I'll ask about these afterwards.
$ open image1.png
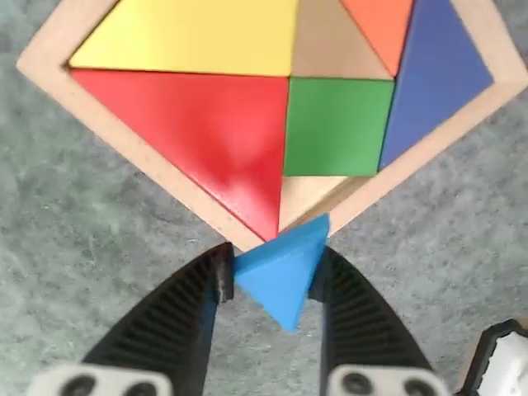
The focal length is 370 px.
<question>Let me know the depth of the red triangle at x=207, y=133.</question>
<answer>13 centimeters</answer>
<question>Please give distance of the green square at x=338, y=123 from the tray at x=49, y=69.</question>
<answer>9 centimeters</answer>
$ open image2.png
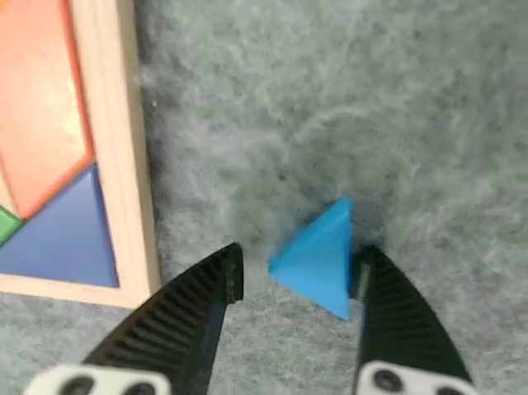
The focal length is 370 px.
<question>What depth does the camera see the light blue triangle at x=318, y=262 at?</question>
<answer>11 centimeters</answer>
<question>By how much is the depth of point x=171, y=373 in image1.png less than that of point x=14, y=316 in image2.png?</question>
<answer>8 centimeters</answer>
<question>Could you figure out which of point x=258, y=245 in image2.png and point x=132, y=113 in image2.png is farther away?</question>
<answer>point x=258, y=245 in image2.png</answer>
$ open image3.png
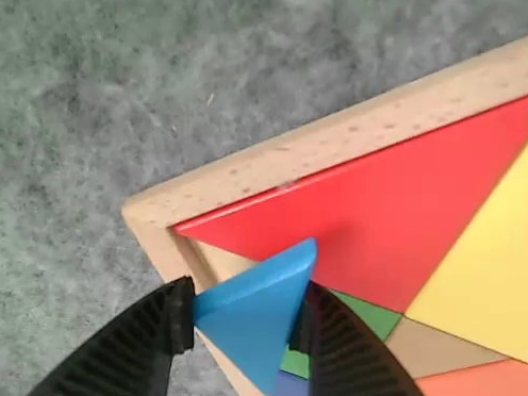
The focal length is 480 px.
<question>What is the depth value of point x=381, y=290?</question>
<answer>14 centimeters</answer>
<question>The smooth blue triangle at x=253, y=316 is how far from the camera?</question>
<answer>11 centimeters</answer>
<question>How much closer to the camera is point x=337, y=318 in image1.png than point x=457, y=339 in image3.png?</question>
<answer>5 centimeters</answer>
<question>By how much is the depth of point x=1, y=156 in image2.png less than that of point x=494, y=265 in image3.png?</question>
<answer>3 centimeters</answer>
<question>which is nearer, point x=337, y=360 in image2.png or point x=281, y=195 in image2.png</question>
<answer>point x=281, y=195 in image2.png</answer>
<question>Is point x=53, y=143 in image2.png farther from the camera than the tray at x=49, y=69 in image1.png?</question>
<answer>no</answer>
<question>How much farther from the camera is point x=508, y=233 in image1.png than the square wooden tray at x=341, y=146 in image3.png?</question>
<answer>6 centimeters</answer>
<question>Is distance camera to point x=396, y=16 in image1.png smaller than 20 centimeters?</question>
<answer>yes</answer>
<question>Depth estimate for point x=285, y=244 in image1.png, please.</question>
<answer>11 centimeters</answer>
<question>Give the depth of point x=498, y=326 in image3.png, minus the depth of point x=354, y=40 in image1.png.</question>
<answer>2 centimeters</answer>
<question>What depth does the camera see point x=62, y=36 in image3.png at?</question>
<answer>12 centimeters</answer>
